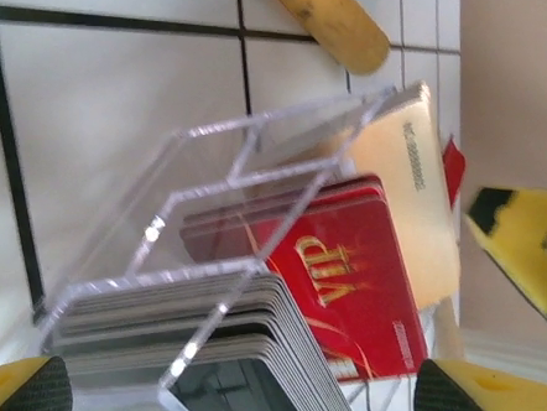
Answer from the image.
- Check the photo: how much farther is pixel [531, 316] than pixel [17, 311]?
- My estimate is 48.1cm.
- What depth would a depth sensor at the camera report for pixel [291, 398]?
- Its depth is about 10.7cm.
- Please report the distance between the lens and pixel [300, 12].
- It's about 20.0cm away.
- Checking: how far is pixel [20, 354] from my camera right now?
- The camera is 11.3cm from pixel [20, 354].
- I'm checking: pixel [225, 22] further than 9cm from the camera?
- yes
